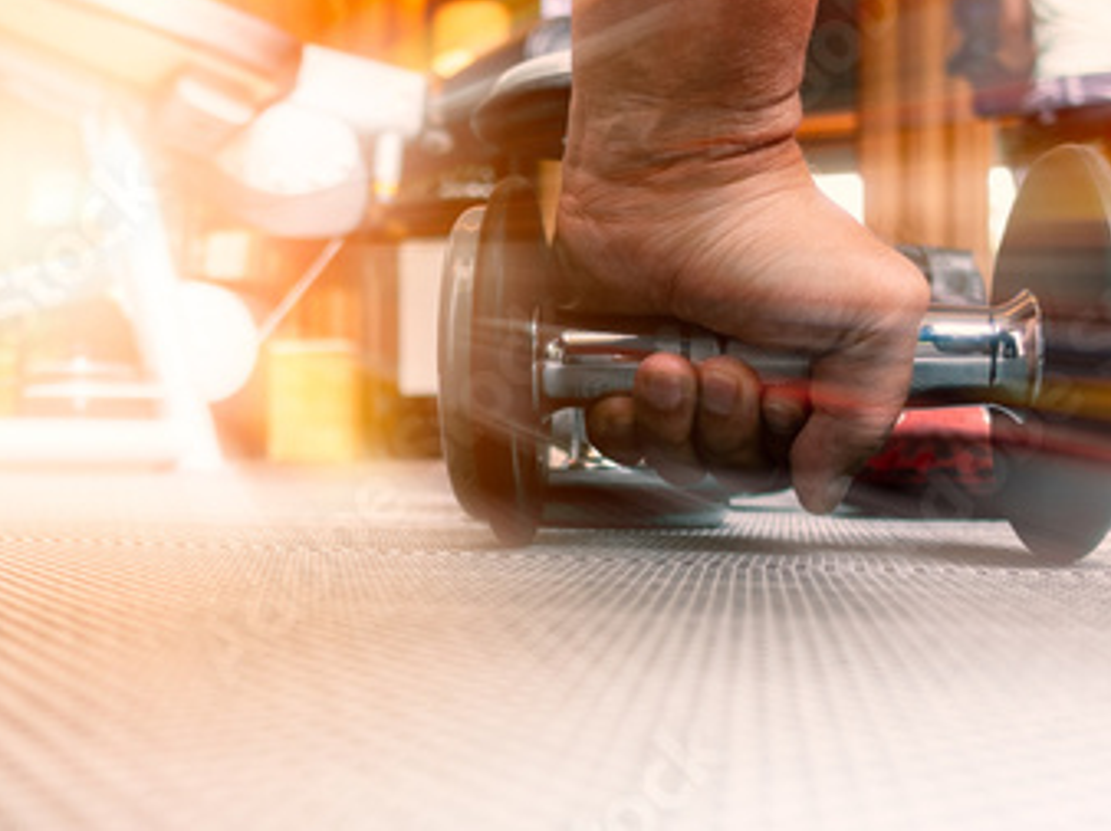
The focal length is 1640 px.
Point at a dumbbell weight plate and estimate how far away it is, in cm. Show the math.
Location: (1089, 356)
Edge pixels: (1079, 556), (1092, 152)
Span in pixels = √((1092 - 1079)² + (556 - 152)²) = 404 px
Real span ≈ 11.4 cm
Distance from the camera = focal length · real span / span in pixels = 1640 · 11.4 / 404 = 46.3 cm
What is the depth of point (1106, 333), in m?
0.45
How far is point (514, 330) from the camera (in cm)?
48.3
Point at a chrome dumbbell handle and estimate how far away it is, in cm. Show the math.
Location: (941, 353)
Edge pixels: (540, 359), (1040, 353)
Span in pixels = √((1040 - 540)² + (359 - 353)²) = 500 px
Real span ≈ 14.1 cm
Distance from the camera = focal length · real span / span in pixels = 1640 · 14.1 / 500 = 46.2 cm
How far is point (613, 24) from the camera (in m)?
0.47
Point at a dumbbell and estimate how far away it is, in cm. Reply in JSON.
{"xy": [1000, 359], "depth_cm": 46.0}
